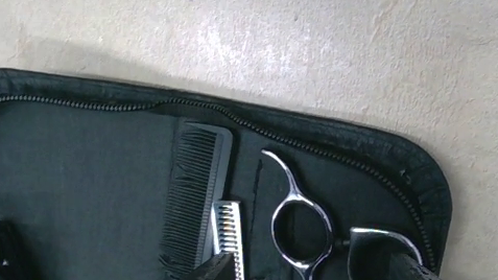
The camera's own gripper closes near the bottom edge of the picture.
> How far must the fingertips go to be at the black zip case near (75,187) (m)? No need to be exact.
0.11 m.
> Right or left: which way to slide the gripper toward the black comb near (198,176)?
Left.
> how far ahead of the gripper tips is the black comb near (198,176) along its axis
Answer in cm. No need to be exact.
4 cm.
